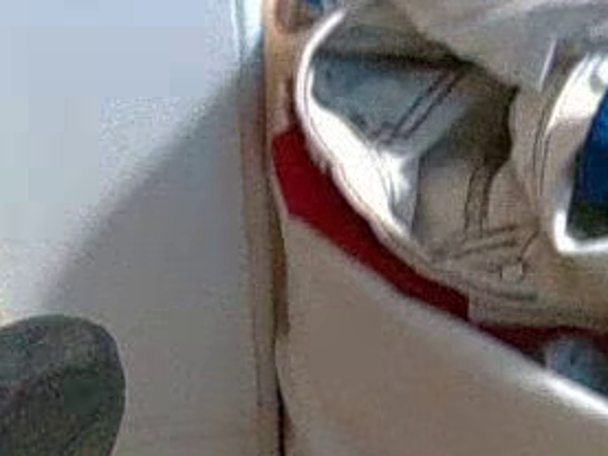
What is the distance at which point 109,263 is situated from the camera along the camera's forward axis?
0.41 metres

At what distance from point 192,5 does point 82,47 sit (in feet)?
0.15

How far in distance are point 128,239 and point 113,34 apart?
0.10 m

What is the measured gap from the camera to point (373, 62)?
348mm

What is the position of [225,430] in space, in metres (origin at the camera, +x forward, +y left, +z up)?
(0.494, 0.043, -0.113)

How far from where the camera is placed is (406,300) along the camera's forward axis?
32.6 centimetres

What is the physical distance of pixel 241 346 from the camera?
0.46m

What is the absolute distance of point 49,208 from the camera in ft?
1.25

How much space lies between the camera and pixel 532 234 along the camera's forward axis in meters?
0.28

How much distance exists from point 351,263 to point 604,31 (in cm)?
12.4

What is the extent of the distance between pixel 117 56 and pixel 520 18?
0.498 feet

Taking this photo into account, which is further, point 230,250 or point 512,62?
point 230,250

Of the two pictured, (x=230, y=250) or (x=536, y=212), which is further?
(x=230, y=250)

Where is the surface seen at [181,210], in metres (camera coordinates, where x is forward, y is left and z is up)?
(0.399, 0.054, 0.007)

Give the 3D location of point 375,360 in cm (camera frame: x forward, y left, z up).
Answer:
(35.0, -2.8, -5.2)

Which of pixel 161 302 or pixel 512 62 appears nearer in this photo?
pixel 512 62

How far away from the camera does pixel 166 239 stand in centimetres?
40.7

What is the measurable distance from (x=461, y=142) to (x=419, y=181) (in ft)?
0.07

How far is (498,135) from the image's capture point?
32.9 centimetres

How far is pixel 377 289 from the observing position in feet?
1.11

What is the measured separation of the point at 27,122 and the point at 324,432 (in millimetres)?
184
